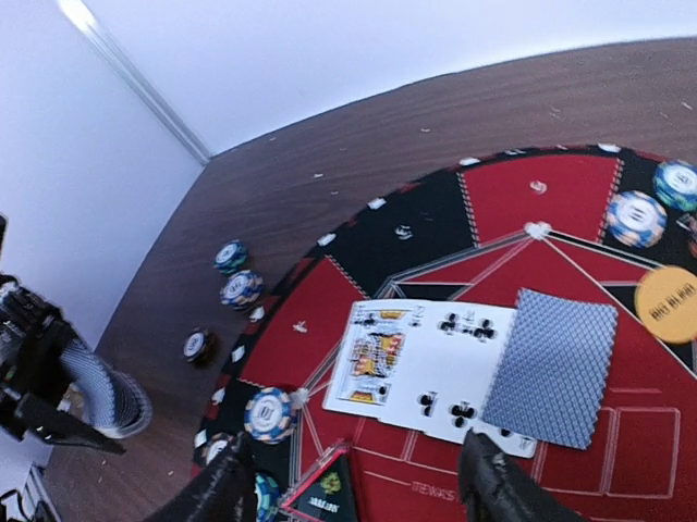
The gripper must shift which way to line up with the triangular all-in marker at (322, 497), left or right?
left

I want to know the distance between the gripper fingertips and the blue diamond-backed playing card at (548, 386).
130 millimetres

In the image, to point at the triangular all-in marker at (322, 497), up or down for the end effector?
down

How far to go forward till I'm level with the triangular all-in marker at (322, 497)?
54 millimetres

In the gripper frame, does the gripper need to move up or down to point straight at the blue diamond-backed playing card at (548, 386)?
down

